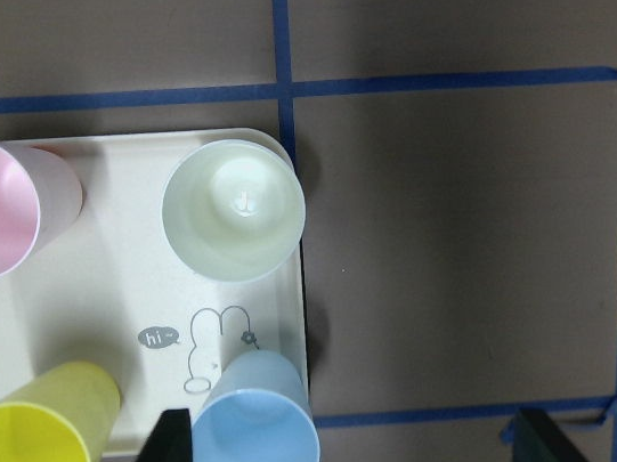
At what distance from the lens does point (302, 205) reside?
1.033ft

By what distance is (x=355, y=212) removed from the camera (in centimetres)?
36.8

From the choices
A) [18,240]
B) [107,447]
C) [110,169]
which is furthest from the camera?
[107,447]

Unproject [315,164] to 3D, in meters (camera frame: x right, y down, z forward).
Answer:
(0.005, -0.045, 0.361)

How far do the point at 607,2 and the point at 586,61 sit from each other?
0.039 metres

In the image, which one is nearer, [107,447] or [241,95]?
[241,95]

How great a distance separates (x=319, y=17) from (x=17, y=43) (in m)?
0.196

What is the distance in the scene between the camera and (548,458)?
0.402ft

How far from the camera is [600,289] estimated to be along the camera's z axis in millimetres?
381

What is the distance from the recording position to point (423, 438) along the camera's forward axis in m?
0.398

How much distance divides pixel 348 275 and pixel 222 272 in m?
0.106

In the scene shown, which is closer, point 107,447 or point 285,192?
point 285,192

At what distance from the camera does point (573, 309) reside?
1.257 feet

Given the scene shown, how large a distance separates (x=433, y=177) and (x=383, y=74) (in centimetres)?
7.7

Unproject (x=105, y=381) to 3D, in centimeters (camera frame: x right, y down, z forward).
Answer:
(-13.9, 10.3, 36.4)

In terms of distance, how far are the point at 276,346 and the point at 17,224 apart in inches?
7.48

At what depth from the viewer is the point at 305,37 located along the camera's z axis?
0.346 m

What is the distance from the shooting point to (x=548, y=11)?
34.6cm

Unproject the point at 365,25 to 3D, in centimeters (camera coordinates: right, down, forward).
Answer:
(3.7, -13.5, 34.6)

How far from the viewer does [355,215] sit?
36.8cm

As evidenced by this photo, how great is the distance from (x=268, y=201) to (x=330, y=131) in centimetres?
6.3

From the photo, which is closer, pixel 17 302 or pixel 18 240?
pixel 18 240

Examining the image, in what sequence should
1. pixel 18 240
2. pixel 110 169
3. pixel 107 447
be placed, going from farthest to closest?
pixel 107 447 > pixel 110 169 > pixel 18 240
